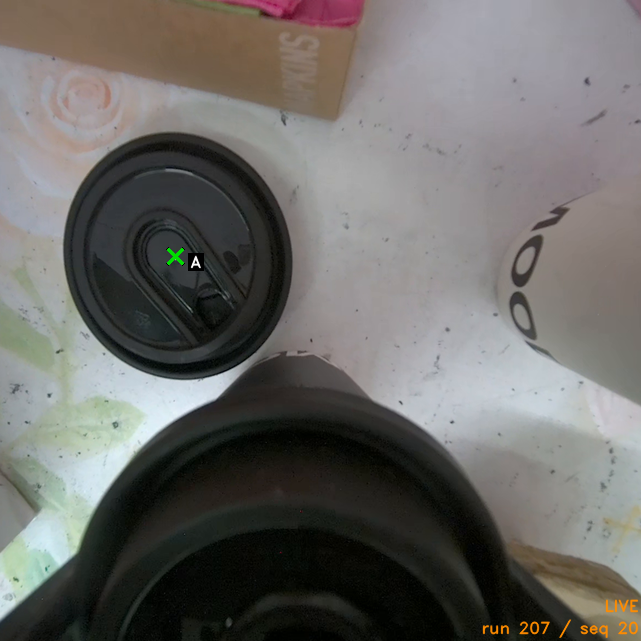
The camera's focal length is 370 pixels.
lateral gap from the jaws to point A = left 0.044 m
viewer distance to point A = 0.137 m
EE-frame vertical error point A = up 0.053 m
